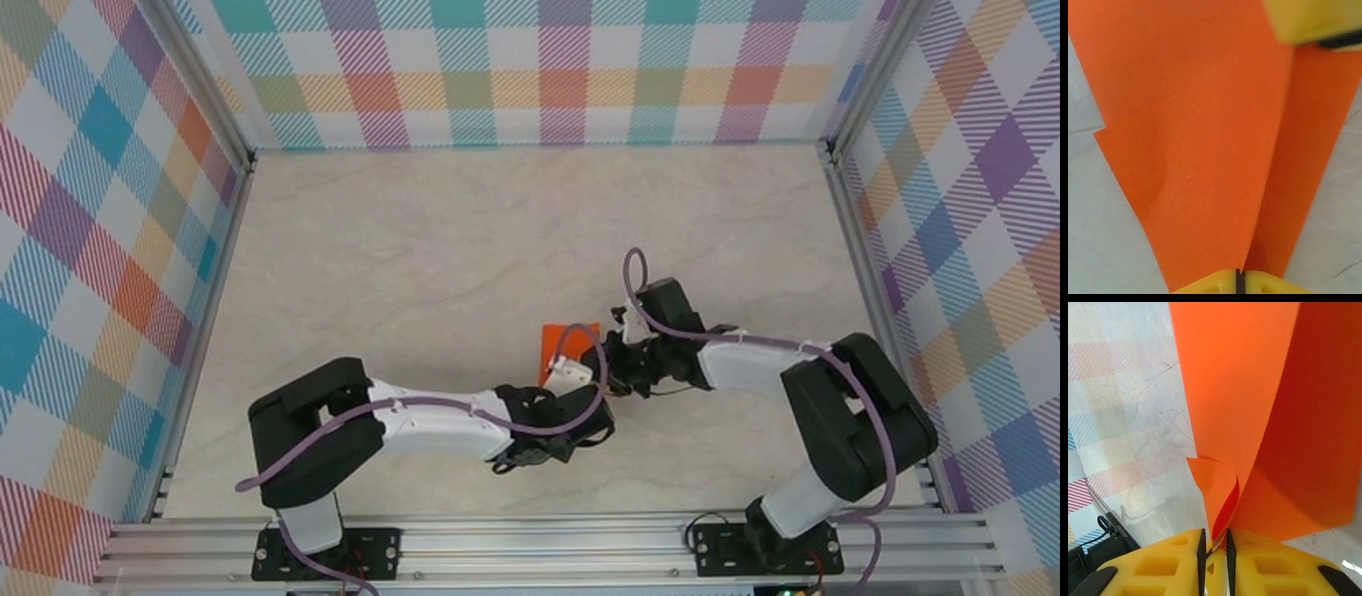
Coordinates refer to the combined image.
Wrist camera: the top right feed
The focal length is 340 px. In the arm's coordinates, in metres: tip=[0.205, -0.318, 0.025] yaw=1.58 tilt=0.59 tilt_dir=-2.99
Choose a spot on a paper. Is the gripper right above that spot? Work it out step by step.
Paper: pixel (1208, 124)
Going straight down, the gripper lands at: (1244, 282)
Offset right in the picture ≈ -0.012 m
Offset up in the picture ≈ 0.048 m
Picture right, in the arm's axes = (cos(yaw), sin(yaw)) = (cos(1.58), sin(1.58)) = (-0.009, 1.000)
Picture up, in the arm's axes = (-sin(yaw), cos(yaw)) = (-1.000, -0.009)
Move = offset right · picture right + offset up · picture up = -0.012 · (-0.009, 1.000) + 0.048 · (-1.000, -0.009) = (-0.048, -0.012) m
Target = tip + move = (0.205, -0.318) + (-0.048, -0.012) = (0.157, -0.330) m
Distance to move = √((-0.048)² + (-0.012)²) = 0.049 m
Lined up (within 0.02 m)? 0.049 ≥ 0.02, so no
